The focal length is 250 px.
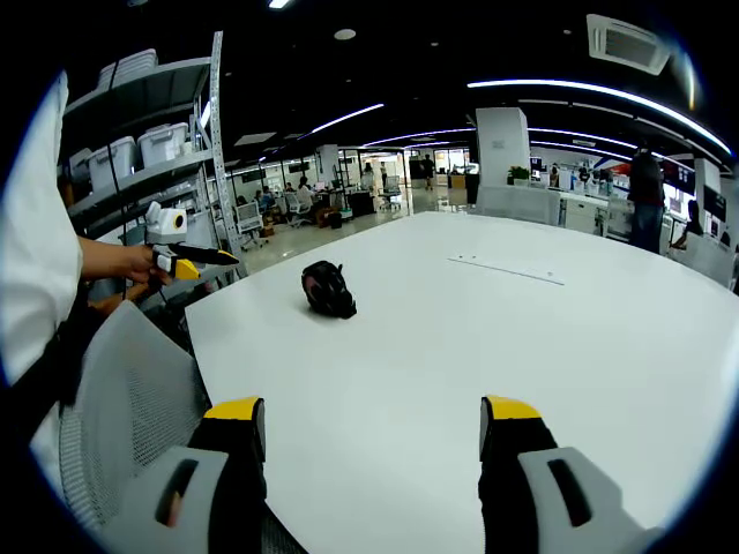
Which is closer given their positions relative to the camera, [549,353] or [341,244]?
[549,353]

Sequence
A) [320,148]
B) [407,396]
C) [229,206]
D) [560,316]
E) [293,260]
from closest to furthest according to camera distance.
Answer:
[407,396], [560,316], [293,260], [229,206], [320,148]

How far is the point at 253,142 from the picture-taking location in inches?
174.12

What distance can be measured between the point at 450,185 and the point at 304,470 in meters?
5.98

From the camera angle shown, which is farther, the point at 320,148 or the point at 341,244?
the point at 320,148

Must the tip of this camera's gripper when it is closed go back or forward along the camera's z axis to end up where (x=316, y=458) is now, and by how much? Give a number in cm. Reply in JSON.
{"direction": "forward", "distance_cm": 5.6}

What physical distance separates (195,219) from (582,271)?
5.047ft

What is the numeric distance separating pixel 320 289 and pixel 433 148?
581.4 centimetres

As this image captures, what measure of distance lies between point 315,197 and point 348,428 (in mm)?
5328

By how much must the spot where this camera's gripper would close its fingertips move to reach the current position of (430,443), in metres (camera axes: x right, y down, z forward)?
(0.048, 0.084, 0.061)

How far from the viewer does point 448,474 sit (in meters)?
0.15

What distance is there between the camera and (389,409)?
231mm

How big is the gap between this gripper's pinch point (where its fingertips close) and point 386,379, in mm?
154

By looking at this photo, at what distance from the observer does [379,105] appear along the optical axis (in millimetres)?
3833

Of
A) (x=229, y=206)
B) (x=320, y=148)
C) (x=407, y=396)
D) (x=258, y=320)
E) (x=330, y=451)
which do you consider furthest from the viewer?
(x=320, y=148)

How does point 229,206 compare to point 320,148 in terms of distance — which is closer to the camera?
point 229,206

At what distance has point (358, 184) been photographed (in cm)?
539.6

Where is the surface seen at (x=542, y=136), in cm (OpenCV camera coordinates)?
(432.7, -381.7, 429.1)

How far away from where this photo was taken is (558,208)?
0.81 meters

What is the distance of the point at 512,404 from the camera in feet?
0.38

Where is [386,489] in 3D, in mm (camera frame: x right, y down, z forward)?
(10, 169, 149)

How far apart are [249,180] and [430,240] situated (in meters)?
5.72

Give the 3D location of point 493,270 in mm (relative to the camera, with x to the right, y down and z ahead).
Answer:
(267, -32, 500)

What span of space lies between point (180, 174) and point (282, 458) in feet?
4.71

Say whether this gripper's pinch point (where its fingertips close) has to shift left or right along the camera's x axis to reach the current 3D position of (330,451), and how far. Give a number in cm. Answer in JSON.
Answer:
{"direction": "left", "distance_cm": 4.5}

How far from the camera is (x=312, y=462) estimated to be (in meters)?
0.18

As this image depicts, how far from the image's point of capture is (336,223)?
14.622 ft
